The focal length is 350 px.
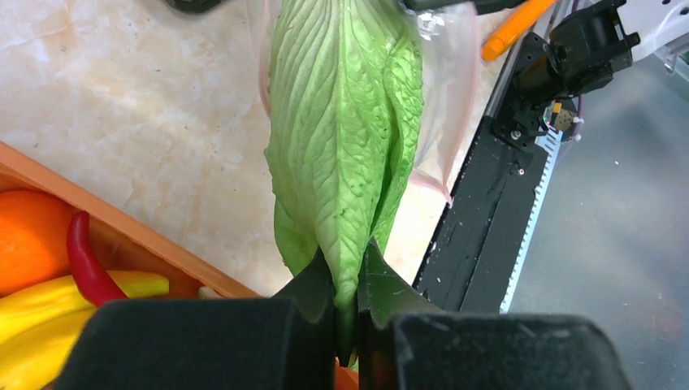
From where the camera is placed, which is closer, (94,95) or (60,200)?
(60,200)

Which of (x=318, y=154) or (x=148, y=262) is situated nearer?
(x=318, y=154)

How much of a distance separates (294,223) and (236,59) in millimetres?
323

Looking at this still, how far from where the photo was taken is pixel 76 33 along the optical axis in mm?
348

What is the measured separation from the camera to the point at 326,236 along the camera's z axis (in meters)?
0.107

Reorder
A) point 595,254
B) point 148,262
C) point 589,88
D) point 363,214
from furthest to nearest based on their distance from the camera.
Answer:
point 595,254 → point 589,88 → point 148,262 → point 363,214

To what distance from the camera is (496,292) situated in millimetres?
438

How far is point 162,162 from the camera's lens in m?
0.350

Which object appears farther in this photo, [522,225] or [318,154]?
[522,225]

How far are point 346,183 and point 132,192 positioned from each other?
0.305m

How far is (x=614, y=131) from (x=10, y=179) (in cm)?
74.9

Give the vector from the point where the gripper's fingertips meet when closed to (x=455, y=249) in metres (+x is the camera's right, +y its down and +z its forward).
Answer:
(0.131, 0.049, 0.286)

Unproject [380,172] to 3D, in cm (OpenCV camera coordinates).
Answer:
(1.1, -0.8, 12.6)

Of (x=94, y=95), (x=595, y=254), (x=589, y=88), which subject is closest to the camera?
(x=94, y=95)

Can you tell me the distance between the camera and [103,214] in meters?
0.181

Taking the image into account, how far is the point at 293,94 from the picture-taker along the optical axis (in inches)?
5.20

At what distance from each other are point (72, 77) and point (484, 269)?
0.498 m

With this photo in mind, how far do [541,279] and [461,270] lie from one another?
0.125 metres

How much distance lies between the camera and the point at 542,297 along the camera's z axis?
0.459 m

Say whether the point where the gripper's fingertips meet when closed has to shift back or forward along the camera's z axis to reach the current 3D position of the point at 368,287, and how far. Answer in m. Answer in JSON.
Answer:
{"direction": "back", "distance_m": 0.060}

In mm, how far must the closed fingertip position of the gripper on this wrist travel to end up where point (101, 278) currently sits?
176

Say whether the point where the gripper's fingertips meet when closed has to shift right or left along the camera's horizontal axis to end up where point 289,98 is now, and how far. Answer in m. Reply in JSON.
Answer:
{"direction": "left", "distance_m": 0.023}

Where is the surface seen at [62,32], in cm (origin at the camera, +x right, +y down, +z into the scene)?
(-28.5, -16.2, 34.5)

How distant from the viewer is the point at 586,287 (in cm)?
48.6

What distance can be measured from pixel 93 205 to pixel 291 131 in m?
0.126

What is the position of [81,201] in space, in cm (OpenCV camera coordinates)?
(-13.9, 0.3, 17.9)

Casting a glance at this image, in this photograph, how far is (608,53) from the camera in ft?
1.241
